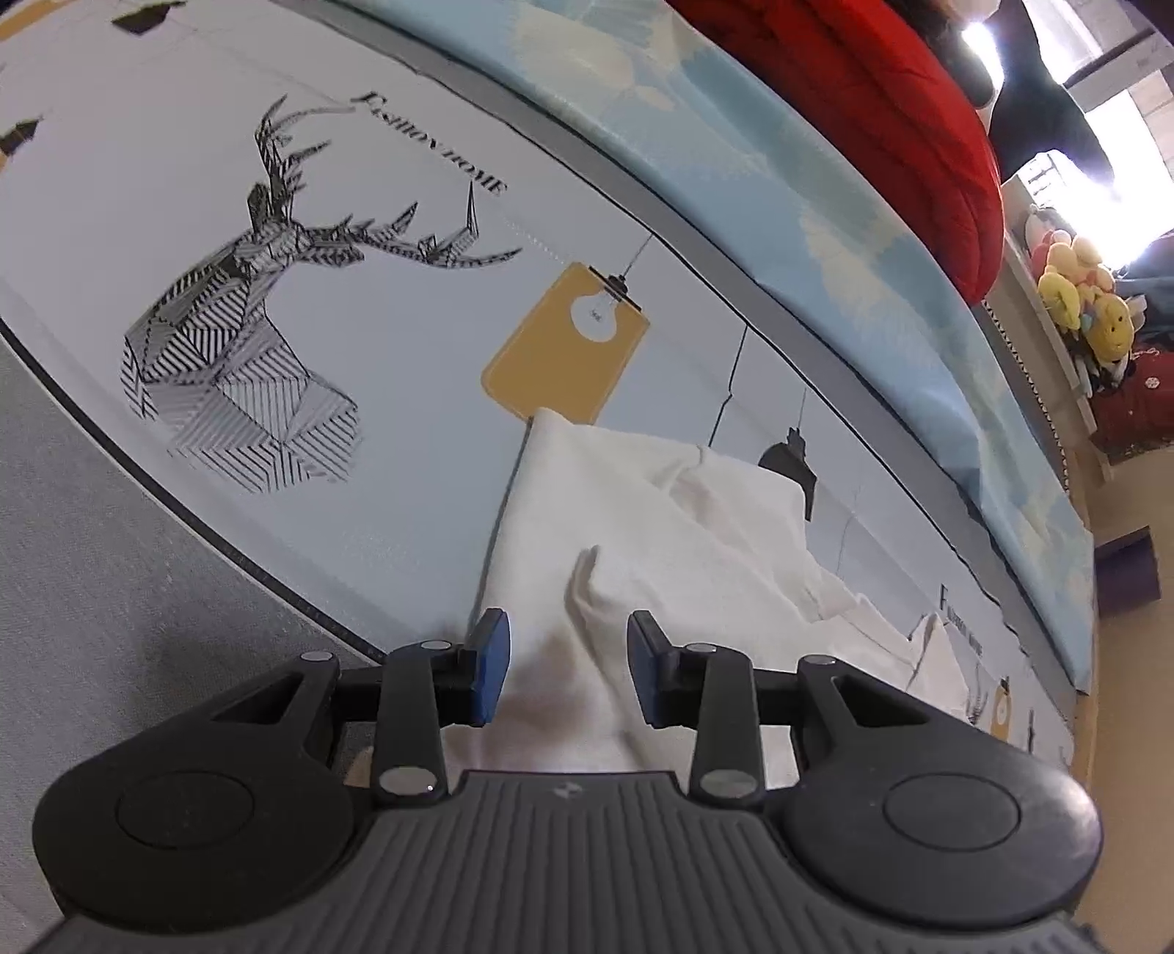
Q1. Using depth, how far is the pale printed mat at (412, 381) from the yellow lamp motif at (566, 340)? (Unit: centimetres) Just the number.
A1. 9.0

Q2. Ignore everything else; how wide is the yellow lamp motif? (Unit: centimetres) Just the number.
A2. 6.1

